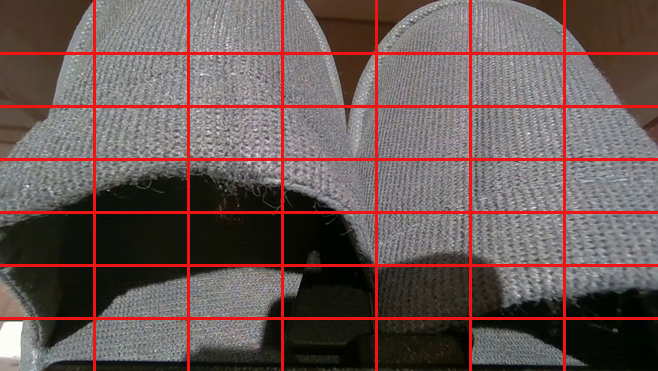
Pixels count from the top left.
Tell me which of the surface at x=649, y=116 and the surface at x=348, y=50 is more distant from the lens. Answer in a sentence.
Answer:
As for the surface at x=649, y=116 and the surface at x=348, y=50, the farther away is the surface at x=348, y=50.
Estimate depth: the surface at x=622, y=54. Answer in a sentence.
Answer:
The surface at x=622, y=54 lies at roughly 65.4 cm from the camera.
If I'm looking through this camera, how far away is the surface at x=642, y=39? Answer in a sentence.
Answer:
From the lens, the surface at x=642, y=39 is about 61.4 cm away.
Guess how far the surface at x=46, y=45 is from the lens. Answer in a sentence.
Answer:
From where the picture was taken, the surface at x=46, y=45 is about 65.3 cm away.
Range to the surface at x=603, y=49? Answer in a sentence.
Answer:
From the lens, the surface at x=603, y=49 is about 70.3 cm away.
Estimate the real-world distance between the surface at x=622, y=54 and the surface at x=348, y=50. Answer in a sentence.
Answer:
The distance separating the surface at x=622, y=54 and the surface at x=348, y=50 is roughly 61.9 cm.
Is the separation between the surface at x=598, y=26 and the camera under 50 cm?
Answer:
Nope
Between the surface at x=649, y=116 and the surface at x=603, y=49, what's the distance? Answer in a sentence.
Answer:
The surface at x=603, y=49 lies at a distance from the surface at x=649, y=116 of about 20.3 cm.
